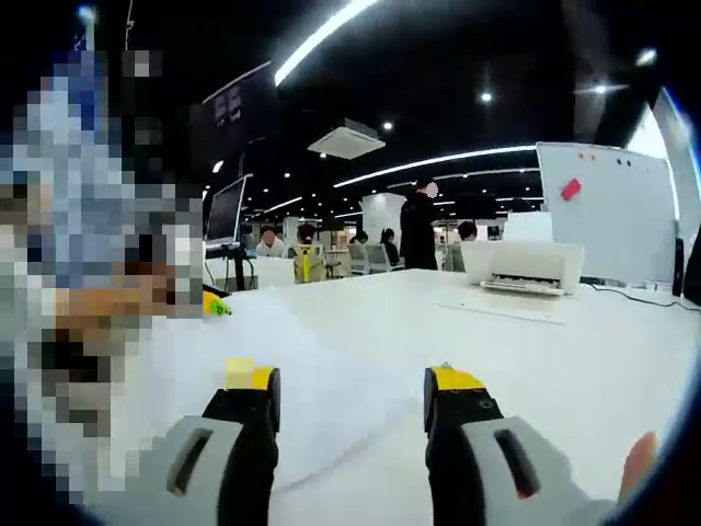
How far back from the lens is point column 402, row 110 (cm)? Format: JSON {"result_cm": 271.8}
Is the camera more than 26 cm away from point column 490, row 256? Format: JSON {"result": true}
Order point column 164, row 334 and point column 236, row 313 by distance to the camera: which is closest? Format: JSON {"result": "point column 164, row 334"}
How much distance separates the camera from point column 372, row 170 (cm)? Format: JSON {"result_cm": 484.8}
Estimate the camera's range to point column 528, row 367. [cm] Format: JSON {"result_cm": 18.1}
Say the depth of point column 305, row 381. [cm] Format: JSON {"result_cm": 20.3}
